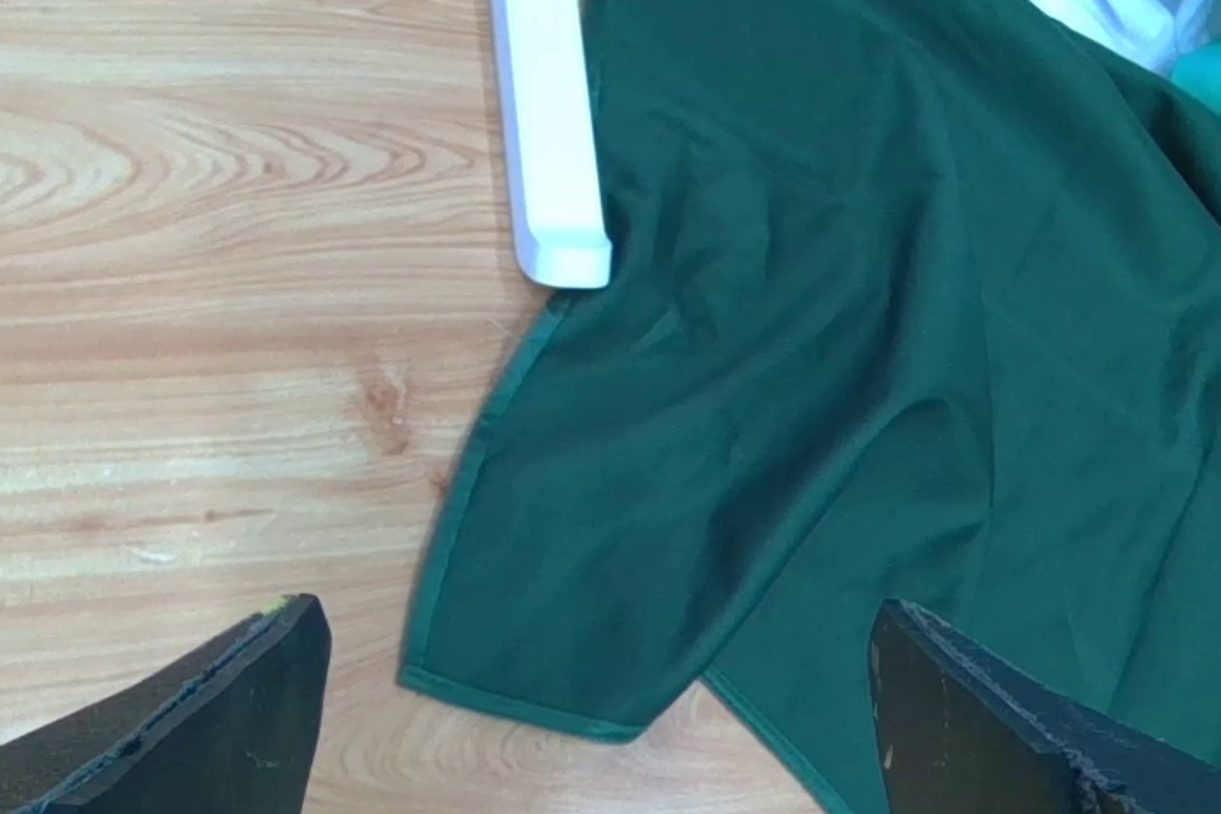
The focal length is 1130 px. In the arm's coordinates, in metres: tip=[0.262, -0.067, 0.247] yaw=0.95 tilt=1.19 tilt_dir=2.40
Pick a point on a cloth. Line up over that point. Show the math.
Cloth: pixel (954, 375)
Where the gripper would land: (400, 744)
Gap right in the picture: about 0.217 m
Gap up in the picture: about 0.154 m
Picture right, in the arm's axes = (cos(yaw), sin(yaw)) = (cos(0.95), sin(0.95)) = (0.582, 0.813)
Picture up, in the arm's axes = (-sin(yaw), cos(yaw)) = (-0.813, 0.582)
Move = gap right * picture right + gap up * picture up = 0.217 * (0.582, 0.813) + 0.154 * (-0.813, 0.582) = (0.001, 0.266) m
Target = tip + move = (0.262, -0.067) + (0.001, 0.266) = (0.263, 0.199) m
Distance to move = sqrt(0.001^2 + 0.266^2) = 0.266 m
Lined up already (within 0.02 m)? 0.266 >= 0.02, so no
